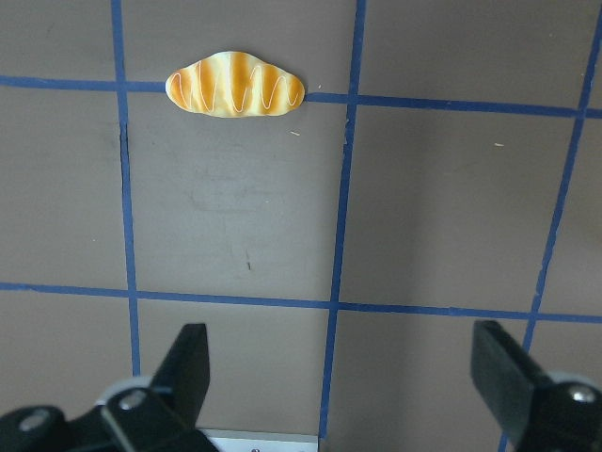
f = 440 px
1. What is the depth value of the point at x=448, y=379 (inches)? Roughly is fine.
22 inches
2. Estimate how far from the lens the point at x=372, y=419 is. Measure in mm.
573 millimeters
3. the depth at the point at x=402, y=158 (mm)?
472 millimeters
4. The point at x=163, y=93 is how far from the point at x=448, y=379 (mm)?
474 millimeters
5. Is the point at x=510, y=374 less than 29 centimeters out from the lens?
Yep
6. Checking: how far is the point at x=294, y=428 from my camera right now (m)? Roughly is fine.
0.58 meters
